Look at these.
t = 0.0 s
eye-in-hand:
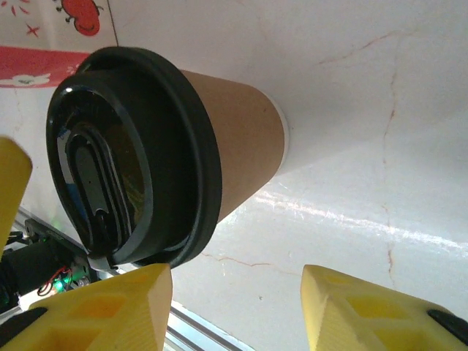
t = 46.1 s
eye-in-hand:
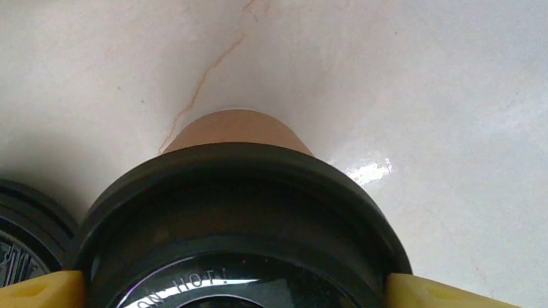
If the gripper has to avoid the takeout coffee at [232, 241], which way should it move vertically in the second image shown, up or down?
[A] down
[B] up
A

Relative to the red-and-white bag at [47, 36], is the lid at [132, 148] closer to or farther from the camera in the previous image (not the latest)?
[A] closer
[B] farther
A

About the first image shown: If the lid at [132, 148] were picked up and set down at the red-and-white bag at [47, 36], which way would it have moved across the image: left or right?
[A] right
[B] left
B

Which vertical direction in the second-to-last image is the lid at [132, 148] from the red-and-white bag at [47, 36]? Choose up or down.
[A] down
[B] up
A

